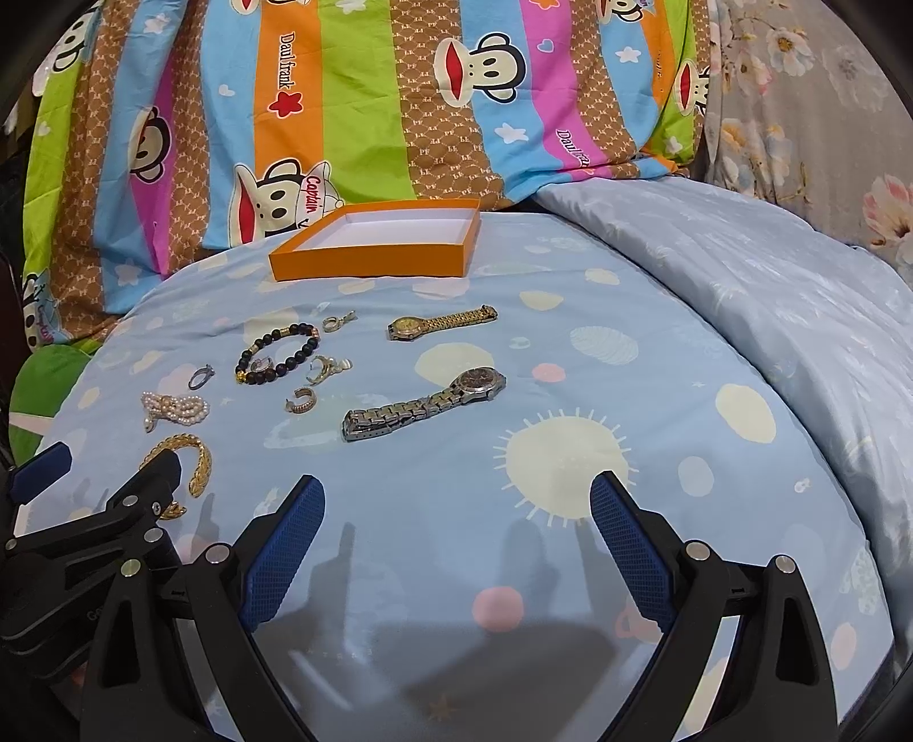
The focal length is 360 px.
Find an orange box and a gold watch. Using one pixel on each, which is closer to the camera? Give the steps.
Orange box: at (423, 228), depth ≈ 43.6 cm
Gold watch: at (407, 328), depth ≈ 24.4 cm
Compare the depths: 24.4 < 43.6
Answer: gold watch
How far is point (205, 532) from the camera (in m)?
0.131
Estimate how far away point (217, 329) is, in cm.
26.7
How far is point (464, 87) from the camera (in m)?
0.521
